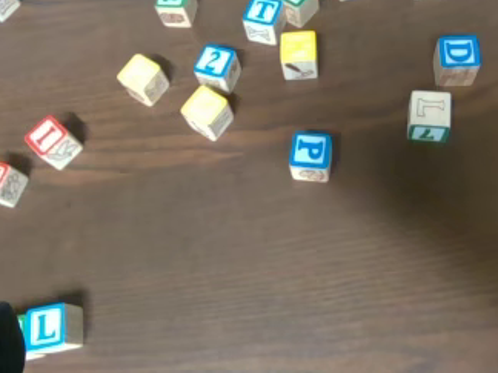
grip width for the yellow cube @ (208, 114) (centimeters): 3.8
measured depth of the yellow cube @ (208, 114) (centimeters): 41.5
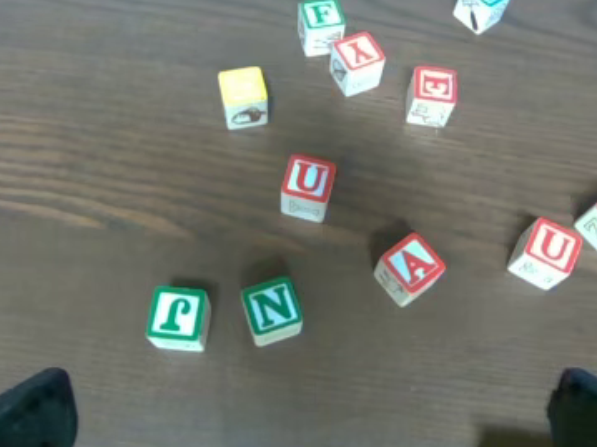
grip width for the green block @ (268, 299) (centimeters): 3.0
measured depth of the green block @ (268, 299) (centimeters): 31.1
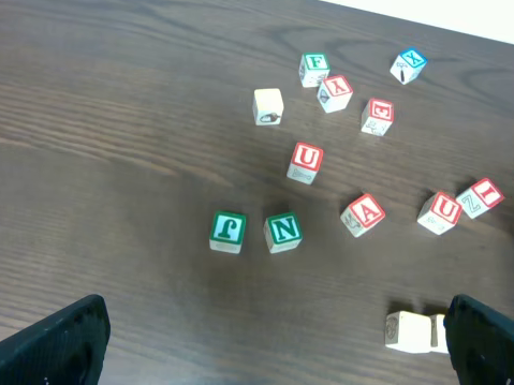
grip width for the green-faced cube @ (226, 234) (centimeters): 3.0
measured depth of the green-faced cube @ (226, 234) (centimeters): 32.8
